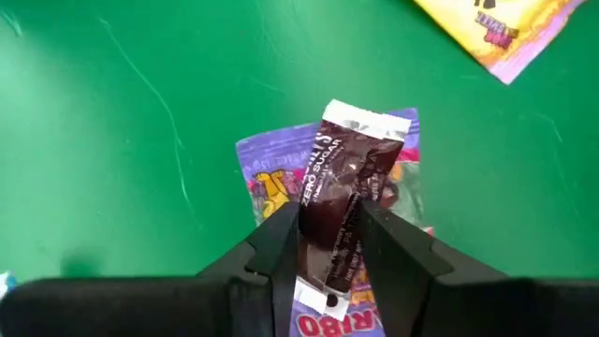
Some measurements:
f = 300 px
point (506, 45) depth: 0.13 m
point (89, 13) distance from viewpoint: 0.15 m
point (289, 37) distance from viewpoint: 0.14 m
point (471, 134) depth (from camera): 0.13 m
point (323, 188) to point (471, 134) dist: 0.07 m
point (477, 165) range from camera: 0.13 m
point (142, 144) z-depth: 0.14 m
